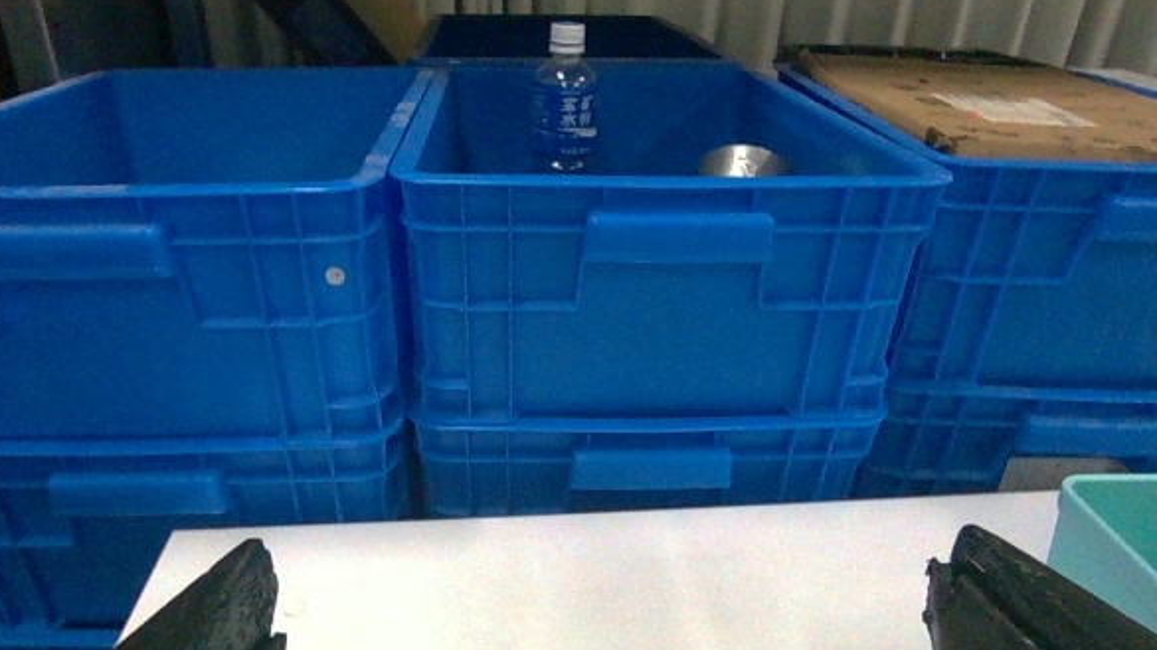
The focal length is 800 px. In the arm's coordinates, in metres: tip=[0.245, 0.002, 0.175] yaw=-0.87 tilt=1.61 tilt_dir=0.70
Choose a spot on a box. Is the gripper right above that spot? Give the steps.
Box: pixel (1114, 540)
Going straight down, the gripper lands: below the picture
Gap right in the picture: about 0.234 m
Gap up in the picture: about 0.184 m
Picture right, in the arm's axes = (cos(yaw), sin(yaw)) = (cos(-0.87), sin(-0.87)) = (0.645, -0.764)
Picture up, in the arm's axes = (-sin(yaw), cos(yaw)) = (0.764, 0.645)
Move = gap right * picture right + gap up * picture up = 0.234 * (0.645, -0.764) + 0.184 * (0.764, 0.645) = (0.292, -0.060) m
Goal = tip + move = (0.245, 0.002) + (0.292, -0.060) = (0.537, -0.058) m
Length of the move = sqrt(0.292^2 + (-0.060)^2) = 0.298 m
Lined up (within 0.02 m)? 0.298 >= 0.02, so no
